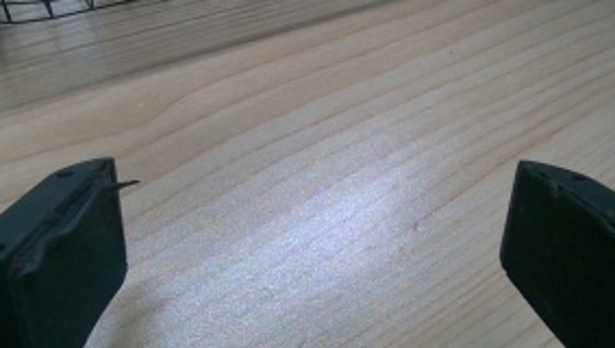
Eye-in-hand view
From the camera, how far is point 420,59 in centimeters? Tell me briefly.
18.6 centimetres or so.
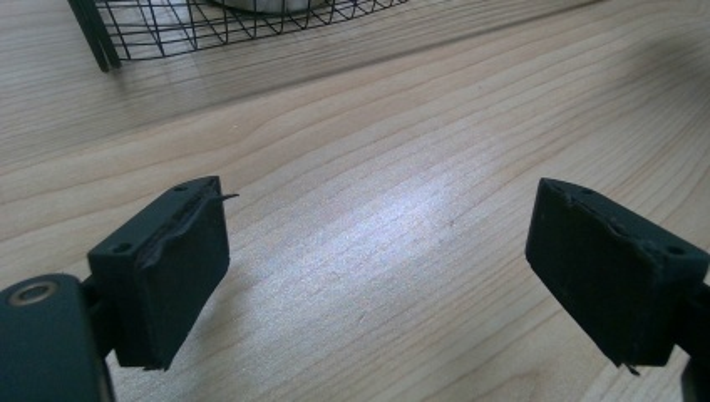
From the camera, how far is point 499,298 in centimeters? Tell me briefly.
12.5 centimetres or so.
